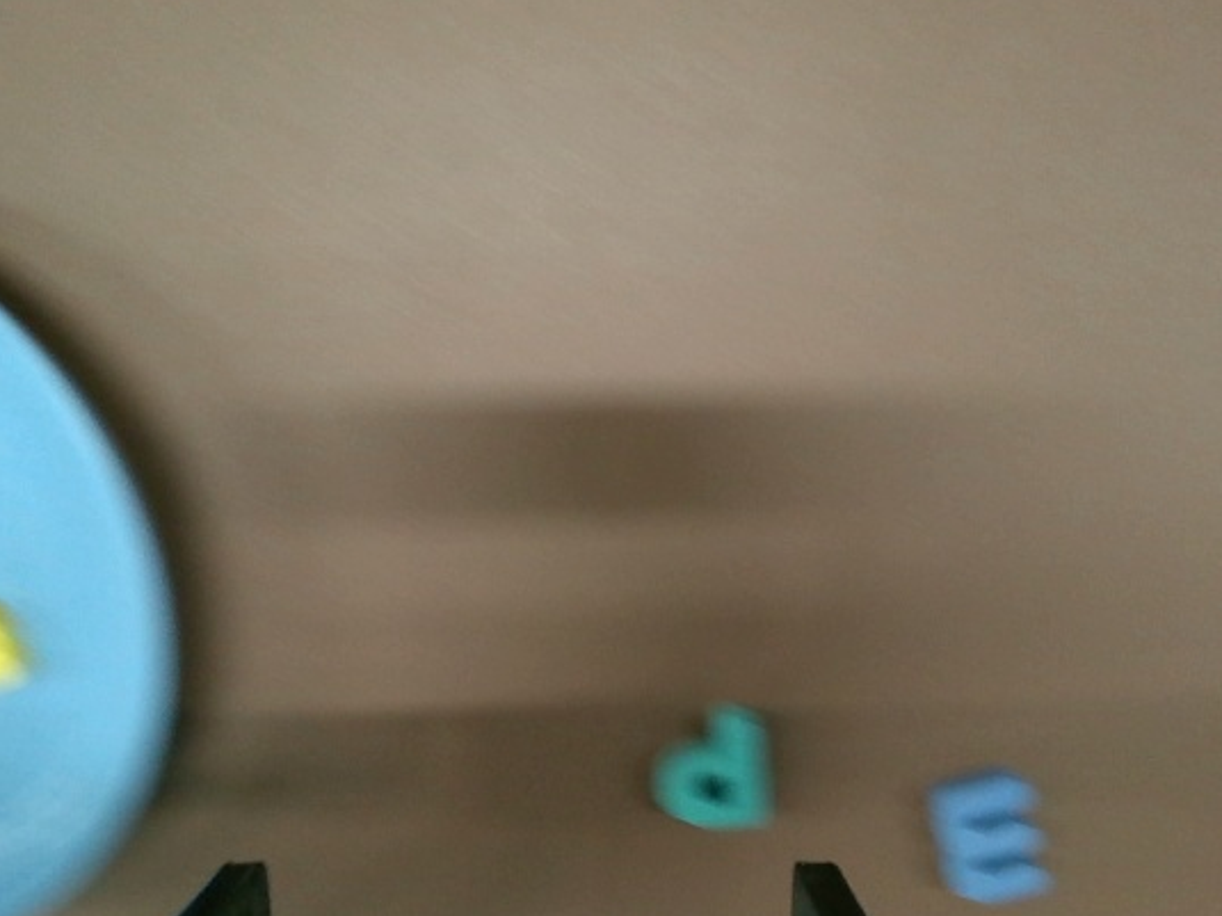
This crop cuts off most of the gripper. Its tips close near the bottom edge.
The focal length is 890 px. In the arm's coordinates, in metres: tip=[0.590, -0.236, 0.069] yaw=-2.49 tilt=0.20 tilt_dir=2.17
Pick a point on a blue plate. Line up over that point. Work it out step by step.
Blue plate: at (12, 599)
Spot straight below the gripper: (553, 698)
Offset right in the picture ≈ -0.138 m
Offset up in the picture ≈ 0.032 m
Picture right, in the arm's axes = (cos(yaw), sin(yaw)) = (cos(-2.49), sin(-2.49)) = (-0.795, -0.606)
Picture up, in the arm's axes = (-sin(yaw), cos(yaw)) = (0.606, -0.795)
Move = offset right * picture right + offset up * picture up = -0.138 * (-0.795, -0.606) + 0.032 * (0.606, -0.795) = (0.129, 0.058) m
New position = tip + move = (0.590, -0.236) + (0.129, 0.058) = (0.719, -0.178) m
Length of the move = sqrt(0.129^2 + 0.058^2) = 0.141 m
Lined up to begin with (within 0.02 m)? 0.141 >= 0.02, so no
